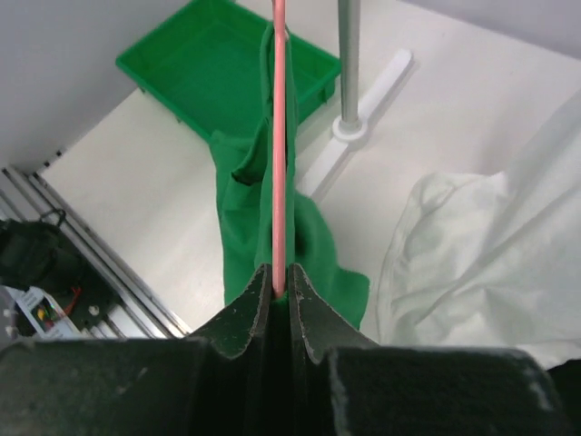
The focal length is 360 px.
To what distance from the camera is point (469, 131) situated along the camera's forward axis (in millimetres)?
545

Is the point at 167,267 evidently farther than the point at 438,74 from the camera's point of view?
No

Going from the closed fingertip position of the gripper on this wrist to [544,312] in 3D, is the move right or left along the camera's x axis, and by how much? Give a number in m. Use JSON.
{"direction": "right", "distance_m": 0.216}

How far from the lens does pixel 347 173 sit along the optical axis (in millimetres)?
550

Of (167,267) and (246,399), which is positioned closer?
(246,399)

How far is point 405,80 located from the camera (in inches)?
23.93

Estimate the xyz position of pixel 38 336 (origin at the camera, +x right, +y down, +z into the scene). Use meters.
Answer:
(-0.371, 0.170, 0.517)

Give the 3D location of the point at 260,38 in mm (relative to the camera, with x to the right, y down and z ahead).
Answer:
(-56, -350, 678)

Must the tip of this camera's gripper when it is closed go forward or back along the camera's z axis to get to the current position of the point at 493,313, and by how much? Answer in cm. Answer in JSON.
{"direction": "forward", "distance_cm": 20.5}

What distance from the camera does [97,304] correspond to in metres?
0.52

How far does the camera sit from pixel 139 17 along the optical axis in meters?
0.72

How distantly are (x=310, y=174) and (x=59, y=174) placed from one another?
47.3 cm

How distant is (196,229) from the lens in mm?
554

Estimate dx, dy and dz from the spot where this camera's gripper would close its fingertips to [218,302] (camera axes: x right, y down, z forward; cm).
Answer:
(-9.7, 9.4, 34.9)

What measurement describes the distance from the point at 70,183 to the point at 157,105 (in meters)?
0.21

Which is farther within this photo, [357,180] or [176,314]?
[357,180]

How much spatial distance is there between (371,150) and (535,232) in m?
0.27

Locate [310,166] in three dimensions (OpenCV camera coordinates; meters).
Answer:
(0.031, -0.086, 0.565)

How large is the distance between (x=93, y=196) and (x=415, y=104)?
571 millimetres

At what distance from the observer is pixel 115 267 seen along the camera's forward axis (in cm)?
54.9

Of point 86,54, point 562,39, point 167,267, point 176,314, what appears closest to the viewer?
point 176,314

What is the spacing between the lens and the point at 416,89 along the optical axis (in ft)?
1.96

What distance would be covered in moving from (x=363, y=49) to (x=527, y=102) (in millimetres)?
290

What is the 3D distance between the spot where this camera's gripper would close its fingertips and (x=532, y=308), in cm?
27.0

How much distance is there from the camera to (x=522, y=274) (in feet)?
1.11

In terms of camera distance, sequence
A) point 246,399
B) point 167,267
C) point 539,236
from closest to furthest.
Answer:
point 246,399
point 539,236
point 167,267

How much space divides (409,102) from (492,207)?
0.839 ft
